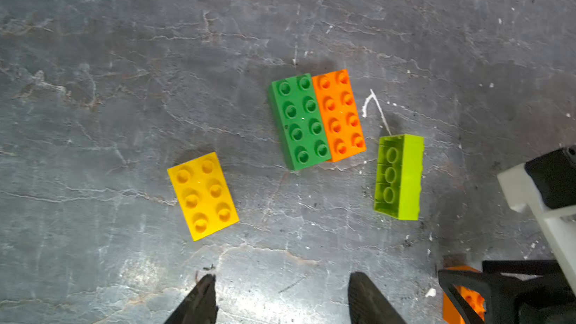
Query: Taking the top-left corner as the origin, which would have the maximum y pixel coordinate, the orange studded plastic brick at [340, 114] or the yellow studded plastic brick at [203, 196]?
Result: the yellow studded plastic brick
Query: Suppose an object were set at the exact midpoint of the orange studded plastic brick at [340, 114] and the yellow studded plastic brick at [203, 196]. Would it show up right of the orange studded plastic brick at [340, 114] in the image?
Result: no
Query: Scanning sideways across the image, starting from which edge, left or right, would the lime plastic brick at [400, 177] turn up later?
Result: left
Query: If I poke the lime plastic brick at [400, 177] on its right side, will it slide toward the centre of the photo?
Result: yes
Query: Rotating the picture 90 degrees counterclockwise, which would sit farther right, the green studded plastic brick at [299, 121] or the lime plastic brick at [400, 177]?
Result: the lime plastic brick
